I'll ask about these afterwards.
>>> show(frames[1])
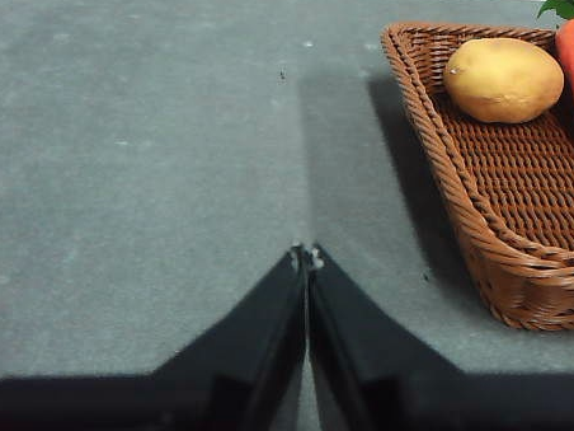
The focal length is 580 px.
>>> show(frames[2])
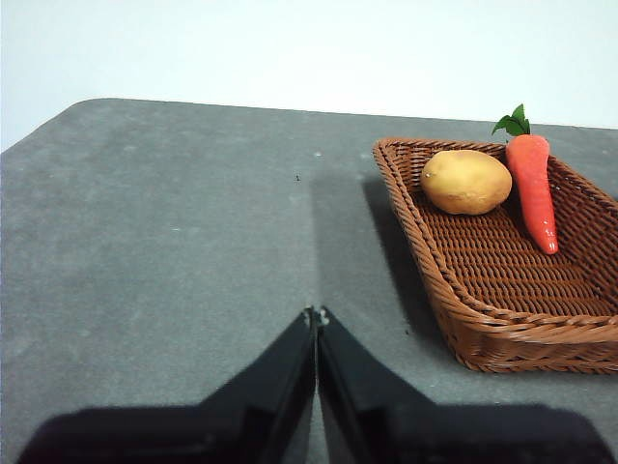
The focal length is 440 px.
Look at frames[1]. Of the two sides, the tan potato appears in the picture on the right.
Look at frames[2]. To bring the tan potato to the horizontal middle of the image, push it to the left.
